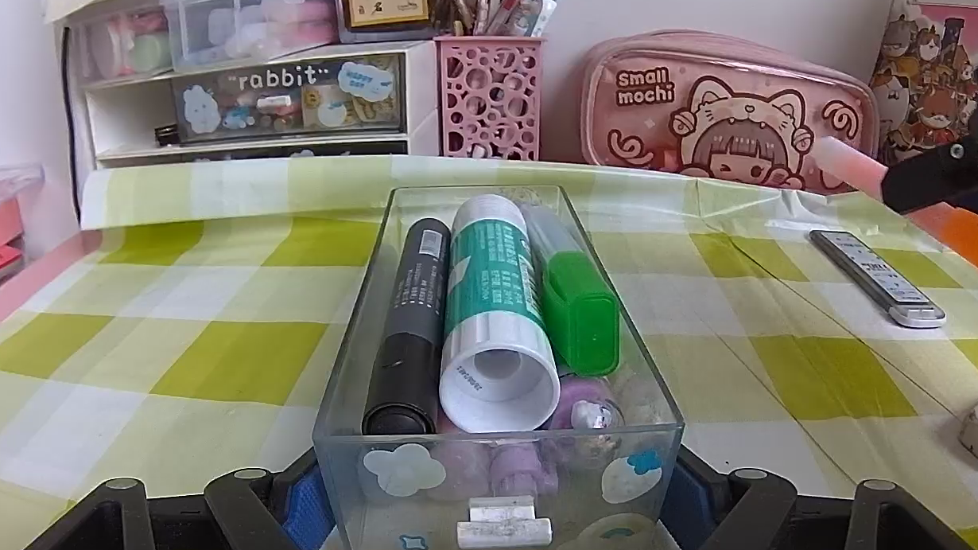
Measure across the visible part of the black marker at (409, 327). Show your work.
Real span ≈ 1.5 cm
Edges: (384, 324), (442, 331)
Apparent span = √((442 - 384)² + (331 - 324)²) = 58 px
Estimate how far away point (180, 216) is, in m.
0.294
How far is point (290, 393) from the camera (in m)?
0.193
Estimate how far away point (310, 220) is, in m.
0.323
